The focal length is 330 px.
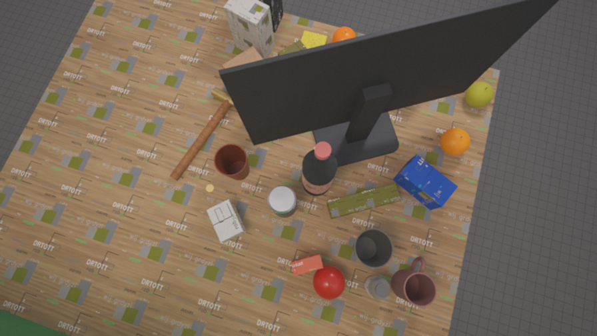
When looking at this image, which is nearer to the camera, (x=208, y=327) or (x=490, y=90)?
(x=208, y=327)

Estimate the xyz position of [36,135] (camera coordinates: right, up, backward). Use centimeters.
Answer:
(-74.2, 9.3, -92.0)

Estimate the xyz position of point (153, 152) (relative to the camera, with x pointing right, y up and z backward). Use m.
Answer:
(-0.402, 0.043, -0.902)

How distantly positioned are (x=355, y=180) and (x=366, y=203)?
0.262 feet

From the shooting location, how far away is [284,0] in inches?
70.83

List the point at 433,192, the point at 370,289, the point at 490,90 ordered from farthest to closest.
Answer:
1. the point at 490,90
2. the point at 433,192
3. the point at 370,289

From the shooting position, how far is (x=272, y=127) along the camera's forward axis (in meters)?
0.70

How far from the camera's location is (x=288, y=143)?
90.3 cm

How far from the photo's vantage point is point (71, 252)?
841mm

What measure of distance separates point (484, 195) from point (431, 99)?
95.9cm

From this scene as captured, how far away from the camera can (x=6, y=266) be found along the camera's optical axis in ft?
2.74

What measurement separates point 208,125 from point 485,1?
1.74 m

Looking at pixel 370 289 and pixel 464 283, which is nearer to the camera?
pixel 370 289

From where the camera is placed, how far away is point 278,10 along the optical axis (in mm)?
939

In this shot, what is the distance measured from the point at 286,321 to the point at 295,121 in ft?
1.59

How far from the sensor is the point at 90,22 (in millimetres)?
1006

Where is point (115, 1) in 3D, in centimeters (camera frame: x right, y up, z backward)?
(-57.5, 52.5, -102.3)

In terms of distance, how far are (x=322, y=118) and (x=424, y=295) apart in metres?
0.47

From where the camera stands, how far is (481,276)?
56.75 inches

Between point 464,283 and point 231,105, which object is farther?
point 464,283

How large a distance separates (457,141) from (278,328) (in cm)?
64.4

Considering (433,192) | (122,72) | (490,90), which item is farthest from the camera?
(122,72)

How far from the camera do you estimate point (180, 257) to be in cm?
83.4
